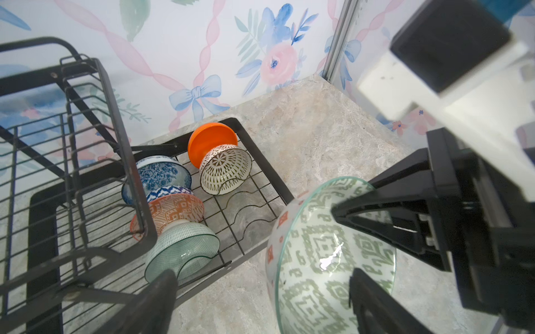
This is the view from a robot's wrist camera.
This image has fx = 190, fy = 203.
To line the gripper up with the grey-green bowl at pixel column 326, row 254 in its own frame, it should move 6.3 cm to the right and 6.0 cm down.
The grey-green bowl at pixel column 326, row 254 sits 10.8 cm from the gripper's fingertips.
